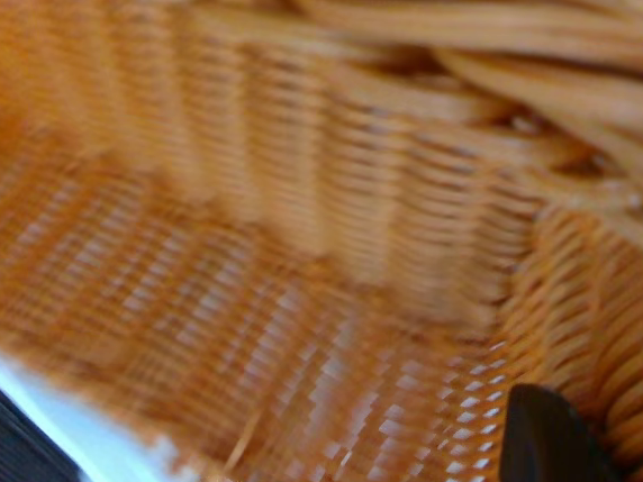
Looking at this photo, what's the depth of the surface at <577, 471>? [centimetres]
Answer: 9.5 centimetres
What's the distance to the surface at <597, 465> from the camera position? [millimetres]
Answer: 96 millimetres
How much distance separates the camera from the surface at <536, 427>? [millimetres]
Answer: 106 millimetres
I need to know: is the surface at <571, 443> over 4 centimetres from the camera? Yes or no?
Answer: Yes
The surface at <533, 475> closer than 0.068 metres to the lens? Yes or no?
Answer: No
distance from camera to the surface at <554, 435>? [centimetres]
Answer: 10.4 centimetres
